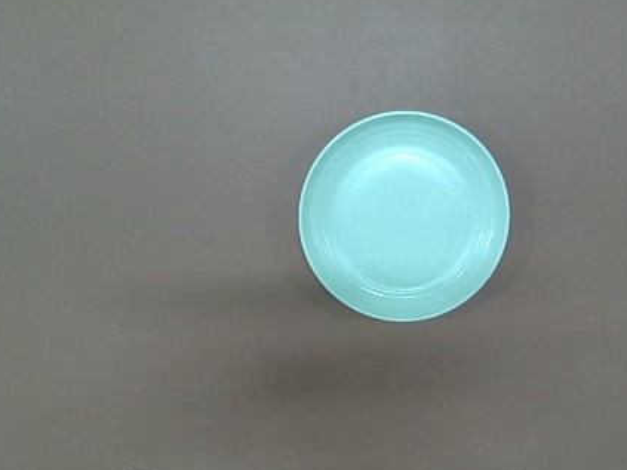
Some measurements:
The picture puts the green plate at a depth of 0.554 m.
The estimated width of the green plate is 0.195 m.
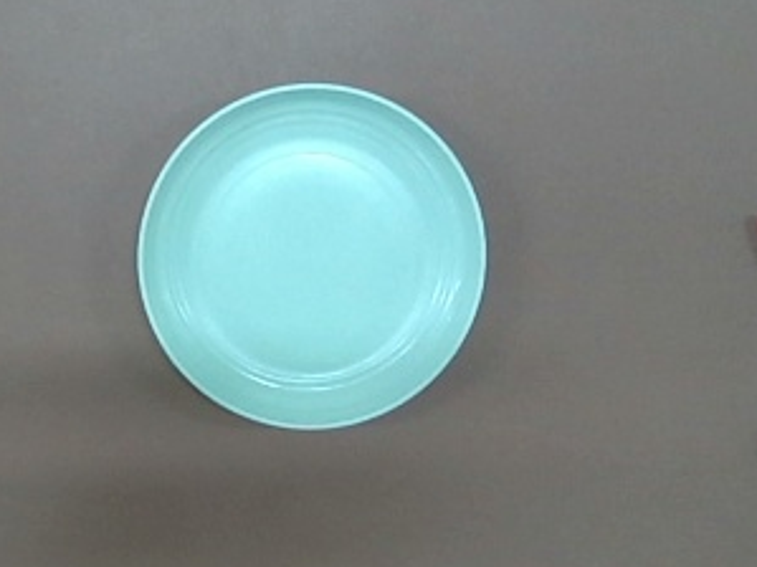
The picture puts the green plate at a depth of 0.574 m.
